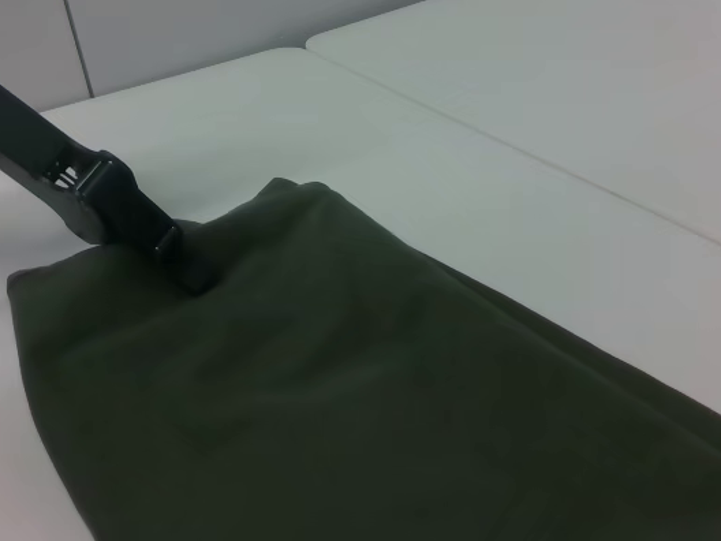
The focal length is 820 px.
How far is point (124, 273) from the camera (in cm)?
47.2
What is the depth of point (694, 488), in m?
0.306
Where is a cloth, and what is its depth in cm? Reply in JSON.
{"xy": [351, 391], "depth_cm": 37.0}
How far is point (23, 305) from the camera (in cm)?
46.2
